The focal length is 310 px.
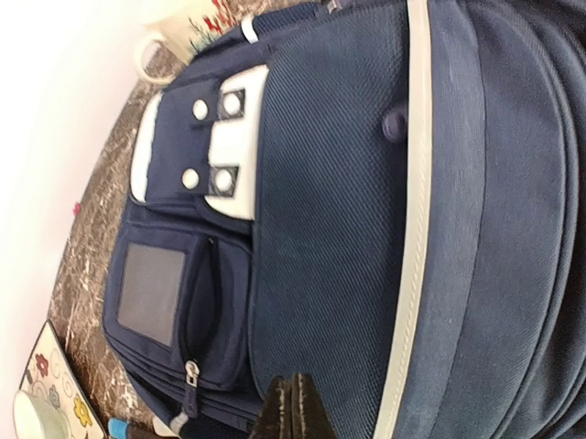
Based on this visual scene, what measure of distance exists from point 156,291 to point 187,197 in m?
0.084

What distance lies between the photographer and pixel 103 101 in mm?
457

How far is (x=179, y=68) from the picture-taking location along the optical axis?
1.424 ft

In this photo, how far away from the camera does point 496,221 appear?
10.4 centimetres

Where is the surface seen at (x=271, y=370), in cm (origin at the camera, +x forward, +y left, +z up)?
(18.2, 0.8, -9.5)

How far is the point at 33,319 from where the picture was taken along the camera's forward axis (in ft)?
1.309

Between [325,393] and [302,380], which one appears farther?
[325,393]

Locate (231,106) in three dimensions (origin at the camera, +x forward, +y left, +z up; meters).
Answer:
(0.223, 0.040, 0.085)

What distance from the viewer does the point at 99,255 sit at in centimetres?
37.8

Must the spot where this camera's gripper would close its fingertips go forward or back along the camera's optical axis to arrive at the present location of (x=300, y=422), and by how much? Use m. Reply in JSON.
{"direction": "back", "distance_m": 0.028}

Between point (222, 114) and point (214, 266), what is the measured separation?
11.6 cm

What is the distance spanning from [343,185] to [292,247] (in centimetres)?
4.6

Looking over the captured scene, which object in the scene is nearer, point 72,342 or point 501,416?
point 501,416

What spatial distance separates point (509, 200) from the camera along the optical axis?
101 millimetres

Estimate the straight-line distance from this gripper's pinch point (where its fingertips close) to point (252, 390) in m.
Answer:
0.124

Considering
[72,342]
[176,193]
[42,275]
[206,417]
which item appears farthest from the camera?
[42,275]

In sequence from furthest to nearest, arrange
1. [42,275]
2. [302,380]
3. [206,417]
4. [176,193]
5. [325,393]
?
1. [42,275]
2. [176,193]
3. [206,417]
4. [325,393]
5. [302,380]

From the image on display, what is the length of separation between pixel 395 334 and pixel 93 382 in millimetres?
393

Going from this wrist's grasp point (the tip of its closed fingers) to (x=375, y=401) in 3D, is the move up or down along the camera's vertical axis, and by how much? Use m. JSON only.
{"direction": "down", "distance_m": 0.040}

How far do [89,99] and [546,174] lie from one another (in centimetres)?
57.9

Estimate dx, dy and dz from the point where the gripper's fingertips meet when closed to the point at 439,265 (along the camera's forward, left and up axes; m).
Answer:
(0.021, -0.059, 0.036)

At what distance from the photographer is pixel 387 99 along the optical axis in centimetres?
12.9

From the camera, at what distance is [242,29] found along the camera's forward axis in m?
0.247

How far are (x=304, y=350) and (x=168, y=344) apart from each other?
0.122 m

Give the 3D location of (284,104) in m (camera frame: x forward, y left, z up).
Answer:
(0.168, 0.000, 0.065)

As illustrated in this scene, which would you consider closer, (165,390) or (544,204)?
(544,204)

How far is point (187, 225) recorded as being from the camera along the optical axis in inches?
9.80
